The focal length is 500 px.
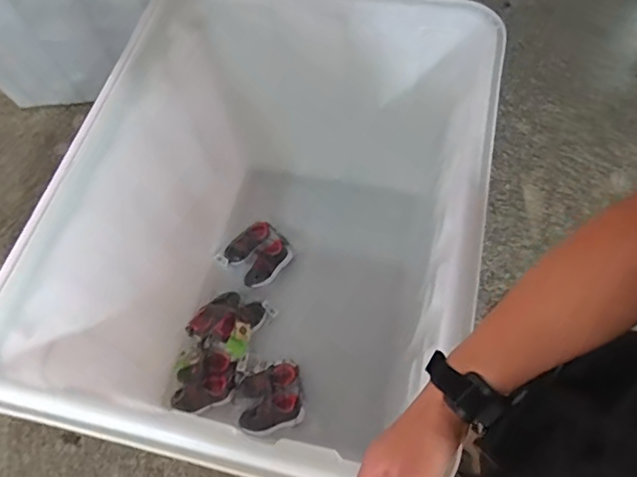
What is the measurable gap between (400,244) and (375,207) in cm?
16.1

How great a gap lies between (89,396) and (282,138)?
934mm

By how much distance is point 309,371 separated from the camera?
131.4cm

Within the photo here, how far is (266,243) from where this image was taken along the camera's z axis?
1.428 m

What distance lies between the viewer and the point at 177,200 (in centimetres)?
125.0

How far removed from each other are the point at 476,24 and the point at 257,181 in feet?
2.713

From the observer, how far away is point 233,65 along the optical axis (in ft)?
4.311

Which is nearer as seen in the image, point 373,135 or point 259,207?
point 373,135

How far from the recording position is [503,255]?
5.003ft

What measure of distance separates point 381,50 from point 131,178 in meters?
0.631

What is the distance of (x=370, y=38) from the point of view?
3.692 ft

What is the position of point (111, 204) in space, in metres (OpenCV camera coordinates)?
(-0.444, -0.073, 1.076)

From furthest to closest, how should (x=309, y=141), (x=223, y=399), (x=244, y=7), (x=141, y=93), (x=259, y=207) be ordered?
(x=259, y=207), (x=309, y=141), (x=223, y=399), (x=244, y=7), (x=141, y=93)

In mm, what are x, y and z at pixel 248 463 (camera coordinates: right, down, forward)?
(-96, 307, 683)

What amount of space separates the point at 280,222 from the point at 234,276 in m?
0.277

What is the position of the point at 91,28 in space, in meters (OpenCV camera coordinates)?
(-0.669, -0.619, 1.475)

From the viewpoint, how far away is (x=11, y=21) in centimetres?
144.8

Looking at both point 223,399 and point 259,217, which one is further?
point 259,217

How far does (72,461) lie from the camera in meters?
1.309

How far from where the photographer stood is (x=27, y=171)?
1719 mm

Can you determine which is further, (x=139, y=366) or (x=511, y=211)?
(x=511, y=211)

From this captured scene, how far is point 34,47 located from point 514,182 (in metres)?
1.573

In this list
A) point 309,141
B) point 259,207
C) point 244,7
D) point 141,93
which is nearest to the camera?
point 141,93
